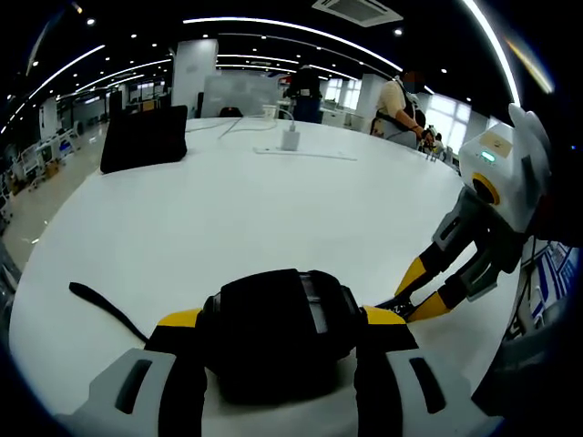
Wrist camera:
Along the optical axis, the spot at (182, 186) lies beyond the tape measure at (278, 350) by 218 mm.
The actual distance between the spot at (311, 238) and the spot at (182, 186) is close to 225 mm.
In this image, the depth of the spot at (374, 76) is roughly 4294 mm.
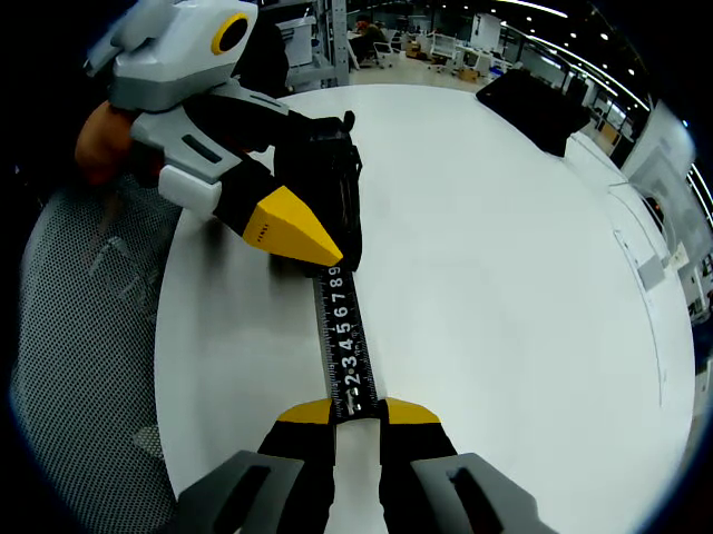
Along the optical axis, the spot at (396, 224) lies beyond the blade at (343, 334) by 66 mm.
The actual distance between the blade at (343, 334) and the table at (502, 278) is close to 125 mm.
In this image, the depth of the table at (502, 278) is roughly 155 mm.
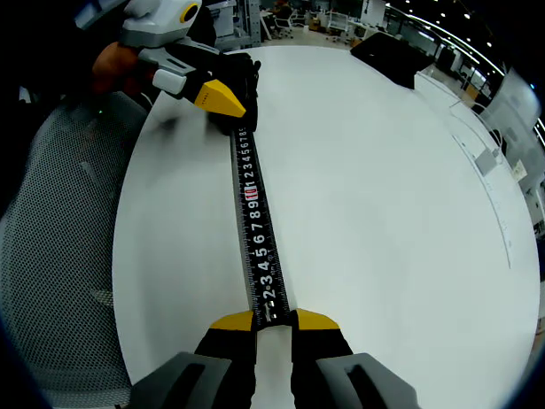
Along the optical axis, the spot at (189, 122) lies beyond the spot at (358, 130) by 34 mm.
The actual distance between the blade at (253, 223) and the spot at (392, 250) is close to 120 mm.
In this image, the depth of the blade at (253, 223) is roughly 130 mm.
